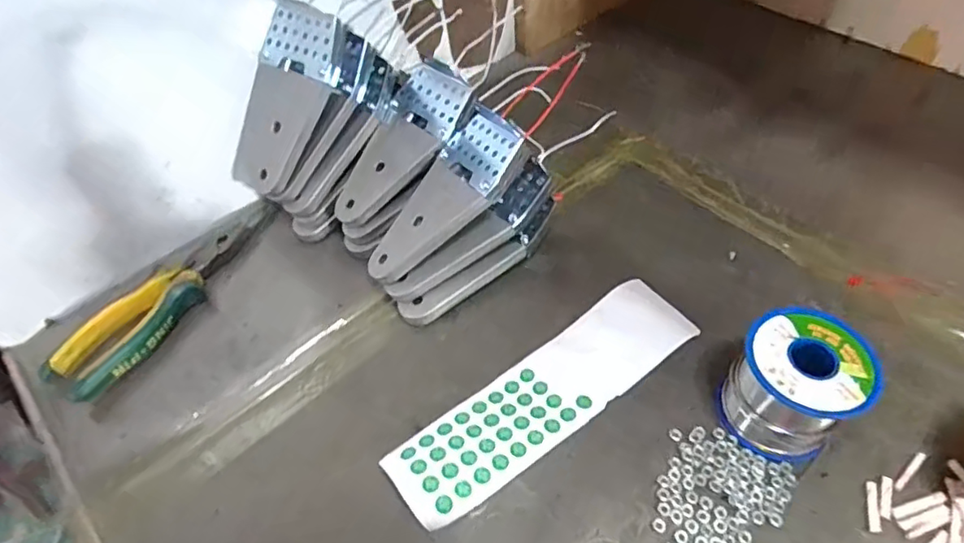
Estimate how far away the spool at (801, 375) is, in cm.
32.2
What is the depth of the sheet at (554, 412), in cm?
35.6
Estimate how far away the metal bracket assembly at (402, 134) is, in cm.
43.3
